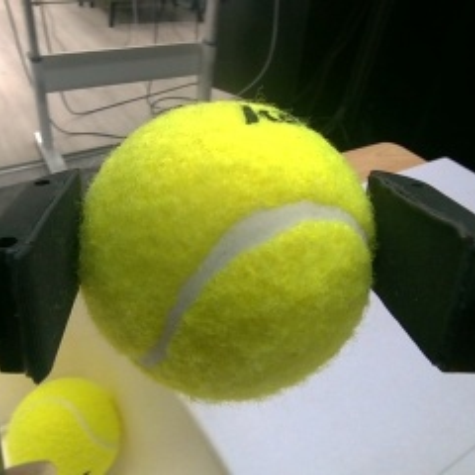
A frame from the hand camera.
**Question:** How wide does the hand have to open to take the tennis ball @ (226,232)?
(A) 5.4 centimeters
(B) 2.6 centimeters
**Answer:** (A)

